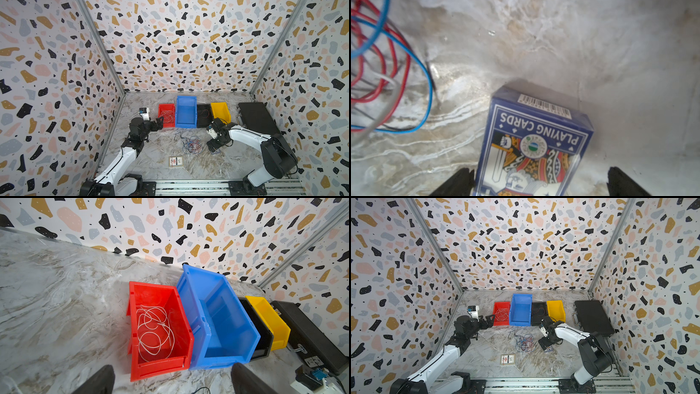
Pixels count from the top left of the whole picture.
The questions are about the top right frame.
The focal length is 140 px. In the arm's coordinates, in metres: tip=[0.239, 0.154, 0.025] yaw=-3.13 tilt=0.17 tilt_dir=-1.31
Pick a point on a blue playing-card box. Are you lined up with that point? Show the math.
Blue playing-card box: pixel (533, 154)
Going straight down, the gripper lands at: (541, 174)
Error right in the picture ≈ -0.005 m
Error up in the picture ≈ 0.018 m
Picture right, in the arm's axes = (cos(yaw), sin(yaw)) = (cos(-3.13), sin(-3.13)) = (-1.000, -0.012)
Picture up, in the arm's axes = (-sin(yaw), cos(yaw)) = (0.012, -1.000)
Move = error right * picture right + error up * picture up = -0.005 * (-1.000, -0.012) + 0.018 * (0.012, -1.000) = (0.005, -0.018) m
New position = tip + move = (0.239, 0.154) + (0.005, -0.018) = (0.244, 0.136) m
Distance to move = sqrt(0.005^2 + (-0.018)^2) = 0.019 m
Lined up (within 0.02 m)? 0.019 < 0.02, so yes
